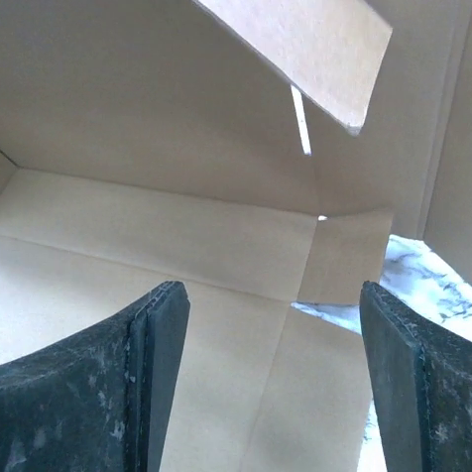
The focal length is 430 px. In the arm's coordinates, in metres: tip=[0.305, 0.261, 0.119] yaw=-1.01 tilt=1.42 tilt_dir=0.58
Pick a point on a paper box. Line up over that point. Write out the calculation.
Paper box: pixel (81, 117)
Going straight down, the gripper lands at: (308, 367)
Gap right in the picture ≈ -0.118 m
Gap up in the picture ≈ 0.128 m
Picture right, in the arm's axes = (cos(yaw), sin(yaw)) = (cos(-1.01), sin(-1.01)) = (0.532, -0.847)
Picture up, in the arm's axes = (-sin(yaw), cos(yaw)) = (0.847, 0.532)
Move = gap right × picture right + gap up × picture up = -0.118 × (0.532, -0.847) + 0.128 × (0.847, 0.532) = (0.046, 0.168) m
Target = tip + move = (0.305, 0.261) + (0.046, 0.168) = (0.351, 0.429) m
Length of the move = √(0.046² + 0.168²) = 0.174 m
Lined up before moving (within 0.02 m)? 0.174 ≥ 0.02, so no
